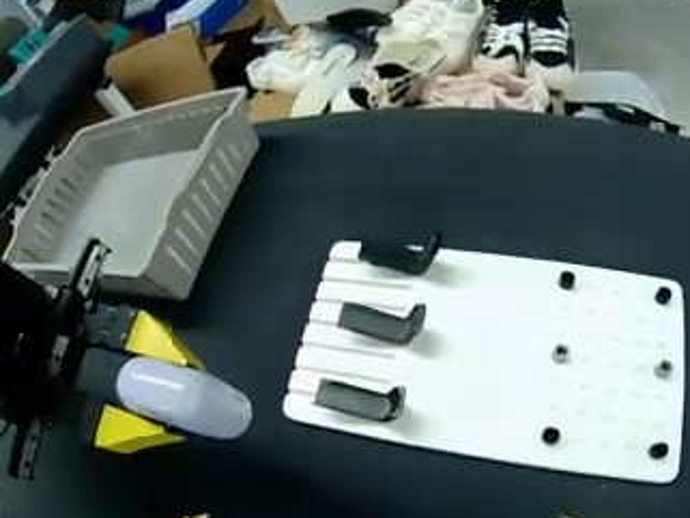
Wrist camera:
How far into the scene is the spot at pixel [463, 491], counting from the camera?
The spot at pixel [463, 491] sits about 27.1 cm away.
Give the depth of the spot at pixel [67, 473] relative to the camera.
The camera is 38.3 cm from the spot at pixel [67, 473].
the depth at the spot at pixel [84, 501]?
I'd estimate 35.9 cm.
